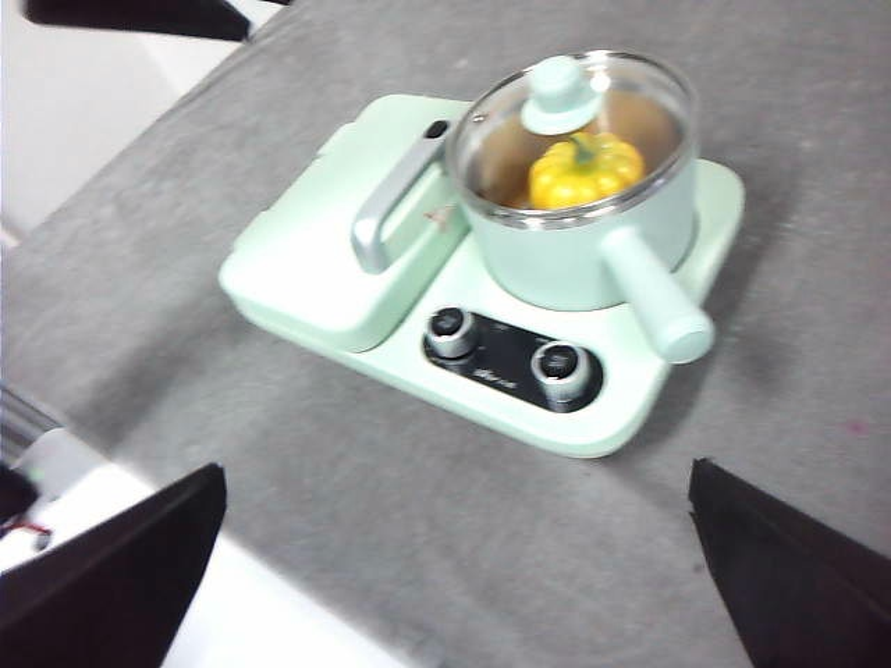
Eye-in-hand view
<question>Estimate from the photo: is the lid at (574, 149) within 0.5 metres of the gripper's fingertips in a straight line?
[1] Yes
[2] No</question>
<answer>1</answer>
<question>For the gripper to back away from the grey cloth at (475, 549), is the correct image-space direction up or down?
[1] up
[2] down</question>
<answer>1</answer>
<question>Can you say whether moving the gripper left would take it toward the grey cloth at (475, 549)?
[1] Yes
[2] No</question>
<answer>2</answer>
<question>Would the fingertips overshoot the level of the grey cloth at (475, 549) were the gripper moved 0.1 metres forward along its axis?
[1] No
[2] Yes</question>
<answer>1</answer>
